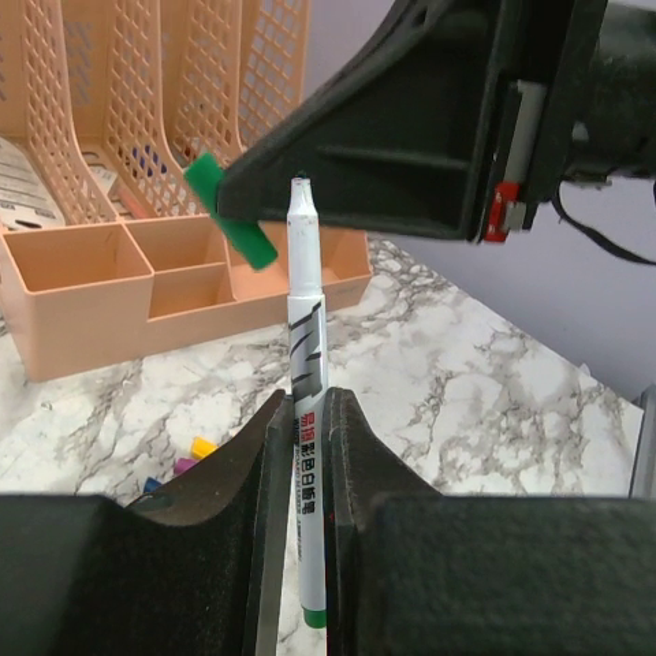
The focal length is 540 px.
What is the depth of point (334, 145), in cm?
16.9
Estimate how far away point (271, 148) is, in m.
0.17
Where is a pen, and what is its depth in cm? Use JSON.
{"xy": [308, 331], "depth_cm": 14.1}
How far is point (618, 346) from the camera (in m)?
0.65
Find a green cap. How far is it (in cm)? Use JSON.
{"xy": [204, 174], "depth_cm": 16.8}
